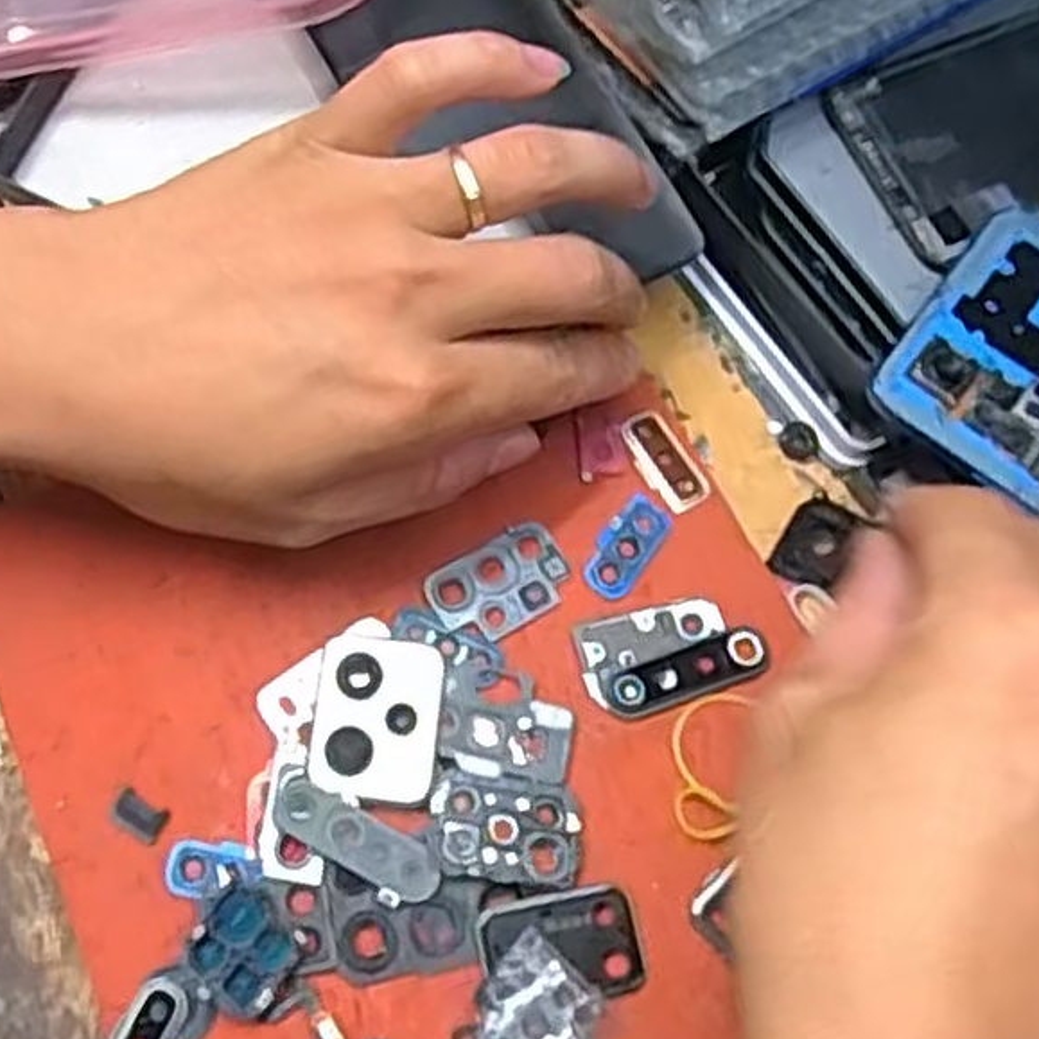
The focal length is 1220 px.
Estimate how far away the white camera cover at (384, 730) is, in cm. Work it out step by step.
Endpoints: (388, 637), (365, 803)
Real span: about 4.2 cm
Apparent span = sqrt((388 - 365)^2 + (803 - 637)^2) = 168 px
Distance = focal length * real span / apparent span = 1220 * 4.2 / 168 = 30.5 cm
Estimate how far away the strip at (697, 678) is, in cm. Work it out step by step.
Endpoints: (607, 704), (765, 643)
Real span: about 4.4 cm
Apparent span = sqrt((765 - 607)^2 + (704 - 643)^2) = 169 px
Distance = focal length * real span / apparent span = 1220 * 4.4 / 169 = 31.8 cm
